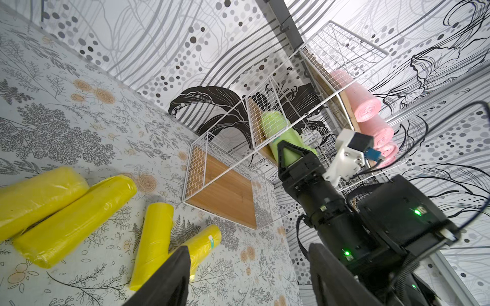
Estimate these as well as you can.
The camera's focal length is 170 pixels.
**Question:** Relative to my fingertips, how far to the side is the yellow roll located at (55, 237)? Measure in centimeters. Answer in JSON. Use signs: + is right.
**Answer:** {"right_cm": -24.2}

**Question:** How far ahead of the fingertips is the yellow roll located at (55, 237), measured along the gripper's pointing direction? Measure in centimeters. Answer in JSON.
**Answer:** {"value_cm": 8.6}

